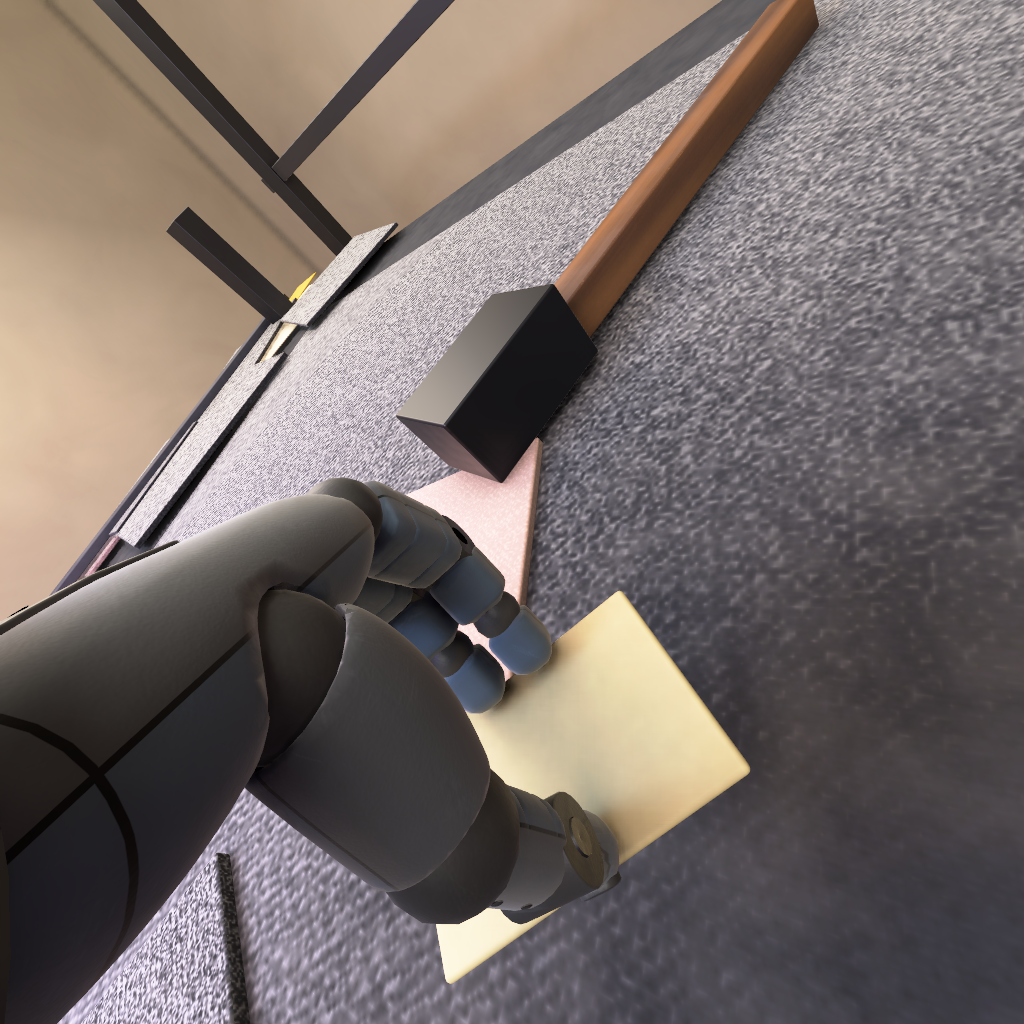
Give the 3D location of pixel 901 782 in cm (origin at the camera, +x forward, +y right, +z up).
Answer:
(15.8, 11.6, -8.1)

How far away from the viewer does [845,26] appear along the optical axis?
17.02 inches

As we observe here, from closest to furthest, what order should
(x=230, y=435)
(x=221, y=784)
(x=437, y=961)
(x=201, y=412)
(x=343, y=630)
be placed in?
1. (x=221, y=784)
2. (x=343, y=630)
3. (x=437, y=961)
4. (x=230, y=435)
5. (x=201, y=412)

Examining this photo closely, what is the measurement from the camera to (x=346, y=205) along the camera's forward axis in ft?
6.967

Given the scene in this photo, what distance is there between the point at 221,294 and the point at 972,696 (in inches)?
100.90

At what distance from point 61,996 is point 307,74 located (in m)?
2.343

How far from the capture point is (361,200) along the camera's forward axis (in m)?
2.083

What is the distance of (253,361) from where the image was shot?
1210 millimetres

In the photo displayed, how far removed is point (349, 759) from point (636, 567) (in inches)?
8.27

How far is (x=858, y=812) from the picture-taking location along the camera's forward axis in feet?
0.524

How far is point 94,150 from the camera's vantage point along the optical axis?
186.3cm

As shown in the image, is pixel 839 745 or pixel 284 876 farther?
pixel 284 876

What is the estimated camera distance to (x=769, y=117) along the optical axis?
1.395 ft

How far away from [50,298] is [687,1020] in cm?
238.5

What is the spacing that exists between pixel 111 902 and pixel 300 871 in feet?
0.978

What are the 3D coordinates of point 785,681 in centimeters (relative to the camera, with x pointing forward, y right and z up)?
(19.1, 9.9, -6.1)

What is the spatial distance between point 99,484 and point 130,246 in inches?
34.72

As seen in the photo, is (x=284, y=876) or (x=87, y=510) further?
(x=87, y=510)

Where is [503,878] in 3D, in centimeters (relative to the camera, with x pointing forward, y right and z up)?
(7.9, -0.1, -5.5)

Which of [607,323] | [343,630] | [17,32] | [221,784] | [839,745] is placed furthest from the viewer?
[17,32]

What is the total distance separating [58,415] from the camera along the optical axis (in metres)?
1.726

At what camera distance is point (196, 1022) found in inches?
10.06

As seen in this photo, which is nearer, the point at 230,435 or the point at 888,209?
the point at 888,209
